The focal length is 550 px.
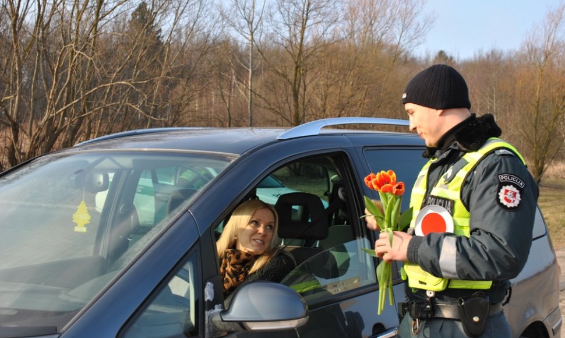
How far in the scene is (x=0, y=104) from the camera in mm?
7988

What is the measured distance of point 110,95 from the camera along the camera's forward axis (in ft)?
36.1

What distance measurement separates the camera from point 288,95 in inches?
808

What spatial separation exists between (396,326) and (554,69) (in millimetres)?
23554

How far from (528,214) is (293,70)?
1883 cm

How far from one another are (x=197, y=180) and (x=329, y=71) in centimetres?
1854

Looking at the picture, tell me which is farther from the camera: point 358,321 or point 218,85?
point 218,85

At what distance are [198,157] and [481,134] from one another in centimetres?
109

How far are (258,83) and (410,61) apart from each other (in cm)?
1093

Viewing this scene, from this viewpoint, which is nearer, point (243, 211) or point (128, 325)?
point (128, 325)

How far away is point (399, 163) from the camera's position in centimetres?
305

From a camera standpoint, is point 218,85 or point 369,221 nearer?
point 369,221

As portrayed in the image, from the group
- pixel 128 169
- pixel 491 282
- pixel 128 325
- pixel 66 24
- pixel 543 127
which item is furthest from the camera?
pixel 543 127

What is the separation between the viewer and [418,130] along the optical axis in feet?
6.95

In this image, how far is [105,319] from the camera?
5.07ft

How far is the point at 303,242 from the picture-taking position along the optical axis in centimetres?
311

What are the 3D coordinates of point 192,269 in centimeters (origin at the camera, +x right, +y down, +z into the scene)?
(-29, 32, 176)

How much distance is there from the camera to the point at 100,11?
9.59 metres

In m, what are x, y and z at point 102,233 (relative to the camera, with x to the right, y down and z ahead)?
(-0.68, 0.25, 2.09)

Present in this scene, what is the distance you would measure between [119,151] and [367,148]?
1.21 metres

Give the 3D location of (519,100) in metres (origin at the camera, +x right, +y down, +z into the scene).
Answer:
(10.28, -2.97, 24.03)

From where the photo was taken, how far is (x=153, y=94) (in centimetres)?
1266

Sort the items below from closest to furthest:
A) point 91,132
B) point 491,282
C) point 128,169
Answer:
point 491,282 → point 128,169 → point 91,132
